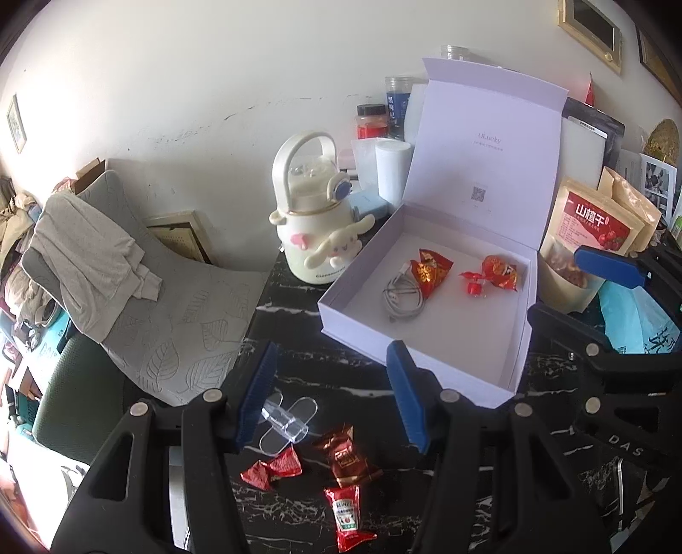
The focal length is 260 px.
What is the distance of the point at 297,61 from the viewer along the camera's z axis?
0.425 m

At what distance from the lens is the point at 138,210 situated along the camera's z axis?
806mm

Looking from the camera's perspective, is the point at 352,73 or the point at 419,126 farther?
the point at 352,73

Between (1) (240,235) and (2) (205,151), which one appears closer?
(2) (205,151)

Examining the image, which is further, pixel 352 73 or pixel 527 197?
pixel 352 73

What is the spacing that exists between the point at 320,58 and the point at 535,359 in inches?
25.63

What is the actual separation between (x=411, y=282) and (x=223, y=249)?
74.5 cm

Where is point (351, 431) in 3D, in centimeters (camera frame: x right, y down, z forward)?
(1.8, 14.9, 21.5)

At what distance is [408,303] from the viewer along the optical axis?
0.323 meters

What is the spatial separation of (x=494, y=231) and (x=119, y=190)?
99.0 cm

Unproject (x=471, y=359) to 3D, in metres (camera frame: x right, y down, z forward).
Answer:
(0.160, 0.099, 0.258)

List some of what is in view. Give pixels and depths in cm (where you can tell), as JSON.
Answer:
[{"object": "red snack packet", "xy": [430, 272], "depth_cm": 31.5}, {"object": "ketchup sachet", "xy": [347, 512]}, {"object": "white cable", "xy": [400, 298]}, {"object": "pale lilac gift box", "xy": [517, 353], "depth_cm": 22.1}, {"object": "brown sweet", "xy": [345, 456], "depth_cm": 20.0}, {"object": "red wrapped sweet", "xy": [494, 272], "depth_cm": 30.1}]

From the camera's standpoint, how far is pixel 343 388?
0.263 m

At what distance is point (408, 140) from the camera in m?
0.382

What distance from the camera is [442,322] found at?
0.976ft

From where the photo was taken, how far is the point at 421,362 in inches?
8.94

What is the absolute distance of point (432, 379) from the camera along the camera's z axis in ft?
0.285

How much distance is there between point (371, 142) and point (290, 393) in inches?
16.04
